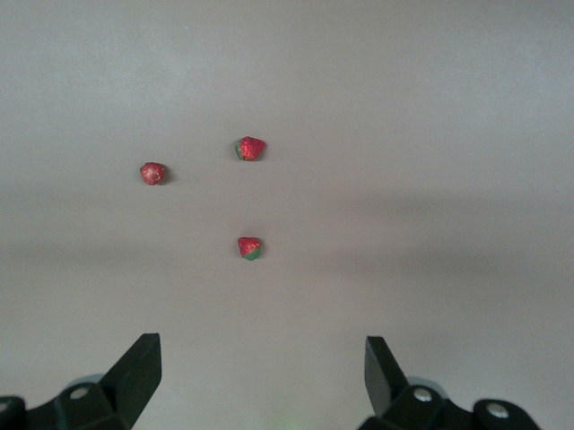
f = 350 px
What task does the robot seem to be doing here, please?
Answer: Possibly picking up small red fruits
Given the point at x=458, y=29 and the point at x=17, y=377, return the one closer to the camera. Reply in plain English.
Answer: Looks like the point at x=458, y=29.
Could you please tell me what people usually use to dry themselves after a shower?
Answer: A towel
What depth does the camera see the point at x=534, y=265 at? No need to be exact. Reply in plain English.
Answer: 21in or so.
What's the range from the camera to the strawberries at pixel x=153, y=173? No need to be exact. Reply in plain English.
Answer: Somewhere near 19in.
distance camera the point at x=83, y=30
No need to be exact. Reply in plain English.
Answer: Approximately 18in.
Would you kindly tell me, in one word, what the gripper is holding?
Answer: Nothing
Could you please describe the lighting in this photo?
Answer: Dim and soft, with faint shadows
